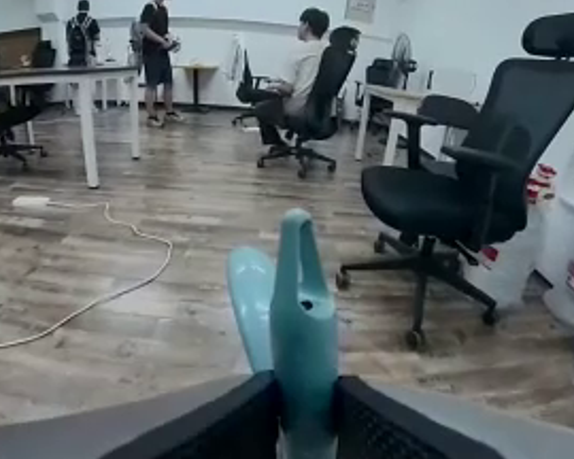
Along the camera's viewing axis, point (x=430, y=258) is 47.9 inches out.
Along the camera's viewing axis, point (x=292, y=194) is 84.2 inches out.
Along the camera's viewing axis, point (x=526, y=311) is 46.6 inches out.
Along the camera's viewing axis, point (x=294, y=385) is 3.9 inches out.
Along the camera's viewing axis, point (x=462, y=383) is 34.7 inches out.
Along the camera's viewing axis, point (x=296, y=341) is 3.8 inches out.
